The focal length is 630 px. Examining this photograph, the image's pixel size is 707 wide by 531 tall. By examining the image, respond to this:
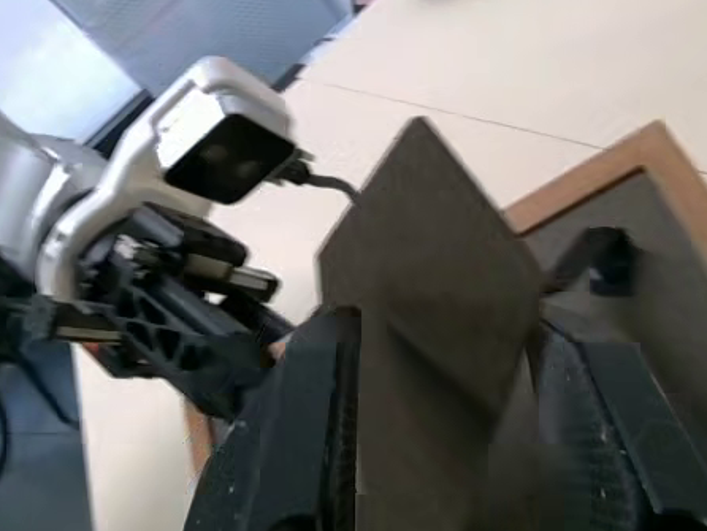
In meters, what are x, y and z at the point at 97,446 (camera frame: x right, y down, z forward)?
(-0.198, 0.140, 0.489)

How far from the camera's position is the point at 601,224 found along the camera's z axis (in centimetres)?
16.3

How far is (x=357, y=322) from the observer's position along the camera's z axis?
0.291ft

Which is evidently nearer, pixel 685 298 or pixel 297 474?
pixel 297 474

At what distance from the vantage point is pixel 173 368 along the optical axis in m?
0.18

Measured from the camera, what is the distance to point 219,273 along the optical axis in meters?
0.23

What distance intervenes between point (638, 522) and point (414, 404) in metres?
0.06

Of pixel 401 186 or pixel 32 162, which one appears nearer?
pixel 401 186

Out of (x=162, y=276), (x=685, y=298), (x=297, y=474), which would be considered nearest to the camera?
(x=297, y=474)

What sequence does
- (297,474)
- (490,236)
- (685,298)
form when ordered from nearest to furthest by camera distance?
(297,474) → (490,236) → (685,298)

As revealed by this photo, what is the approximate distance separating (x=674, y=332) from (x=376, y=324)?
0.07m

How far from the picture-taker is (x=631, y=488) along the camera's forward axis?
0.06m

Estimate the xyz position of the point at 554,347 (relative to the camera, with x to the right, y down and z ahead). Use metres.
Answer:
(0.028, 0.011, 0.085)

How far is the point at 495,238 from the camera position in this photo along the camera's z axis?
0.10m

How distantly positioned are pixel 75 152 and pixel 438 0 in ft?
1.57

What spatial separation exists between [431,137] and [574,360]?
4.9cm

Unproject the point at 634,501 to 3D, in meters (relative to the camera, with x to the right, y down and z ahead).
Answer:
(0.027, 0.023, 0.059)

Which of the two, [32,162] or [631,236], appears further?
[32,162]

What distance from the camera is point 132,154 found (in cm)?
21.7

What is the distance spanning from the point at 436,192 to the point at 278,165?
0.14 meters

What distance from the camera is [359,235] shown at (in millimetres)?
116

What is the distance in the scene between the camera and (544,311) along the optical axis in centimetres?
9.3

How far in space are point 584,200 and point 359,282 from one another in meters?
0.09
